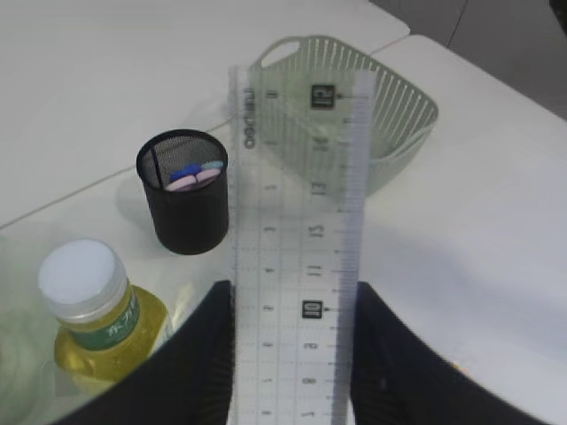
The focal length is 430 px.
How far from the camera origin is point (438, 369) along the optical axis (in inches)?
3.05

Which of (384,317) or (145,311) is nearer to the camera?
(384,317)

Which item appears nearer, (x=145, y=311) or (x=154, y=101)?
(x=145, y=311)

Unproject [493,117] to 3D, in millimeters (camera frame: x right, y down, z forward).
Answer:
(310, -120, 651)

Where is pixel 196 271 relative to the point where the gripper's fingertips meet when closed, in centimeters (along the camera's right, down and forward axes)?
(-9.3, 4.4, 33.1)

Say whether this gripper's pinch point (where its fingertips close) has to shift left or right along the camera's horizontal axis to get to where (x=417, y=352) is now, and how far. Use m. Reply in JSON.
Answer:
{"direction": "right", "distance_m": 0.023}

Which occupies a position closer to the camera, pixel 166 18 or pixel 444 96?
pixel 444 96

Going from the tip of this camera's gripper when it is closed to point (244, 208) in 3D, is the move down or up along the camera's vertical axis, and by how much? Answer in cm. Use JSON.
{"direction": "up", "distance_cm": 2.9}

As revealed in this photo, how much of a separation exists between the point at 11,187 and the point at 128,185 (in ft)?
0.422

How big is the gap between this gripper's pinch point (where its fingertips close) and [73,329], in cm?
15.9

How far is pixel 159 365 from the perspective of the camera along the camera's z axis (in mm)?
79

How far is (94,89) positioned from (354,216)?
61.0 centimetres

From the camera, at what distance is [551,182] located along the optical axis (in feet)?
1.882

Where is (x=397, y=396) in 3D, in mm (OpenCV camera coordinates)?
(19, 33, 74)

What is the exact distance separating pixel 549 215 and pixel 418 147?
0.182 meters

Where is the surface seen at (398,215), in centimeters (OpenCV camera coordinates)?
(13.6, 2.1, 51.9)

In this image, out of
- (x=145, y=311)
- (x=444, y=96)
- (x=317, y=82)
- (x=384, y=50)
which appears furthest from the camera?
(x=384, y=50)

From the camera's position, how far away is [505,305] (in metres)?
0.455

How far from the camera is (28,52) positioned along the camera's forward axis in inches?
26.10

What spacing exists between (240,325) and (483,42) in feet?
4.127

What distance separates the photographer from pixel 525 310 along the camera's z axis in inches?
17.89

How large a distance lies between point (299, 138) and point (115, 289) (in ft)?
0.542

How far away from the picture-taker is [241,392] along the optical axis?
0.116 metres

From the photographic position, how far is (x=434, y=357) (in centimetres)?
8.2

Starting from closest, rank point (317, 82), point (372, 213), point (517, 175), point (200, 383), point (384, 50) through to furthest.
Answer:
point (200, 383) → point (317, 82) → point (372, 213) → point (517, 175) → point (384, 50)

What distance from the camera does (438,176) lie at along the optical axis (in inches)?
22.24

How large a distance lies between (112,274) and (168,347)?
15.4 cm
